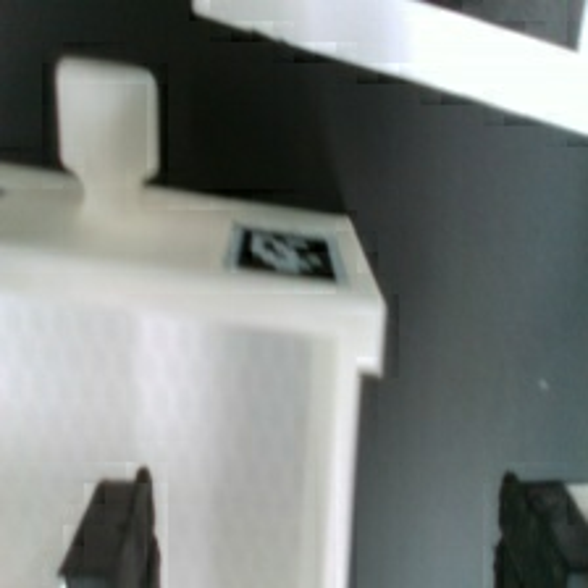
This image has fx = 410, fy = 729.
1. What is the depth value of the spot at column 442, row 423? (Unit: inches)
5.0 inches
2. How do the spot at column 337, row 392 and the spot at column 300, row 27 compare, which is closer to the camera?
the spot at column 337, row 392
3. Tell me which of the spot at column 339, row 313 and the spot at column 568, row 153 sits nearer to the lens.
the spot at column 339, row 313
4. Give me the range from the camera to the spot at column 363, row 35. (Unit: inches)
4.2 inches
5. How far into the scene is the spot at column 539, row 381, counting from the camera? (Unit: inches)
4.9 inches
6. Please estimate how far the spot at column 539, row 381 lies from the spot at column 363, row 35. (Unit: inches)
3.1 inches
